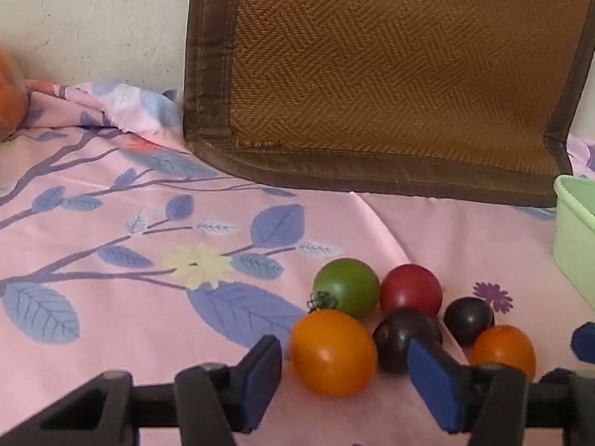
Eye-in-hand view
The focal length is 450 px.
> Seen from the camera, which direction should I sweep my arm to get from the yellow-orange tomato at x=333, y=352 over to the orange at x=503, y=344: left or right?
right
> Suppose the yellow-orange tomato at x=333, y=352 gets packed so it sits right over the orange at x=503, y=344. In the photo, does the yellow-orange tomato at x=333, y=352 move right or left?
right
